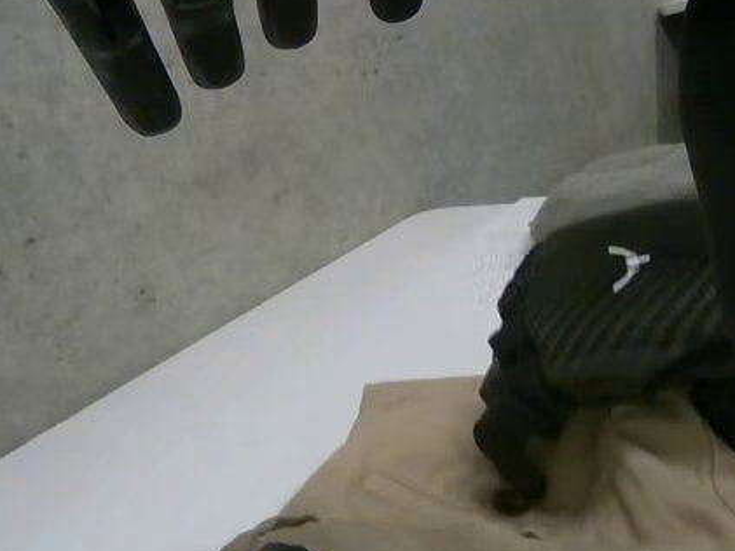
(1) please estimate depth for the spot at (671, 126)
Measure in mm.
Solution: 1669 millimeters
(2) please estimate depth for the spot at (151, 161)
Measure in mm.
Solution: 737 millimeters
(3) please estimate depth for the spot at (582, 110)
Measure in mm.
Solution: 1356 millimeters
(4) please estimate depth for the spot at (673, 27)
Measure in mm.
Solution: 1636 millimeters
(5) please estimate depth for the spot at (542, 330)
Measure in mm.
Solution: 257 millimeters
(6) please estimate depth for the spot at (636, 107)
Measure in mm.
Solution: 1529 millimeters
